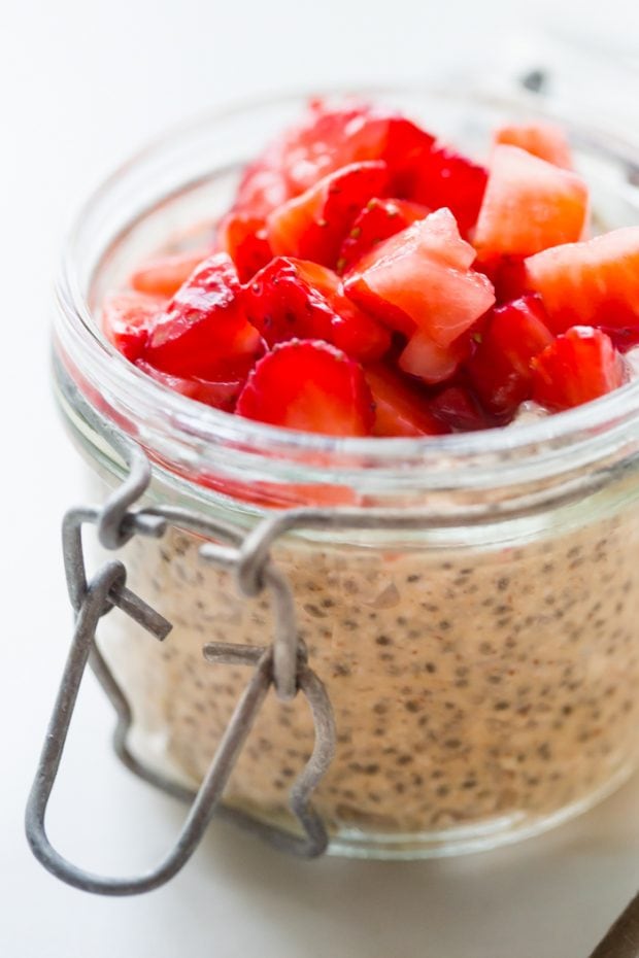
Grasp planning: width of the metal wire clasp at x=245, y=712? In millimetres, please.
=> Around 31 millimetres across.
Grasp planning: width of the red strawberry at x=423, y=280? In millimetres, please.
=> Around 18 millimetres across.
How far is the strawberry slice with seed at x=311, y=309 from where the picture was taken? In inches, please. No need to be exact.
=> About 9 inches.
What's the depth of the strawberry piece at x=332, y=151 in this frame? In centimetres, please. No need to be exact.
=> I'd estimate 28 centimetres.
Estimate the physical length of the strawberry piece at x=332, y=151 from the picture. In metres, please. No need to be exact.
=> Maybe 0.03 metres.
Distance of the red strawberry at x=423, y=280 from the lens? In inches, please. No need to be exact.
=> I'd say 9 inches.
